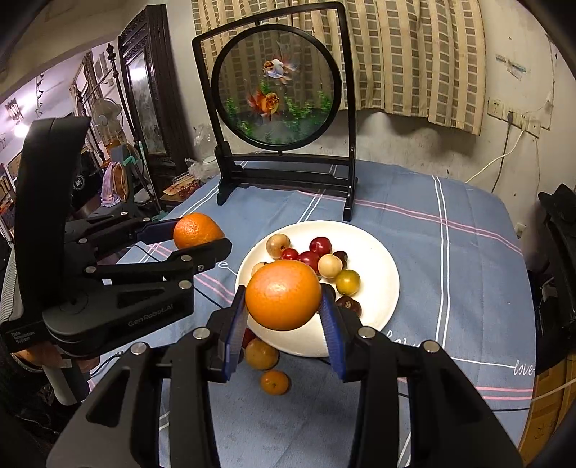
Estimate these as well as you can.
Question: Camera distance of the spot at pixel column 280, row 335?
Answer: 0.293 metres

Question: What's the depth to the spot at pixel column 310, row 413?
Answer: 0.212 metres

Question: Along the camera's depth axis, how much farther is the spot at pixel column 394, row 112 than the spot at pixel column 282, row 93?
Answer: 0.353 metres

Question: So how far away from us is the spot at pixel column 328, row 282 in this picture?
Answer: 0.343 metres

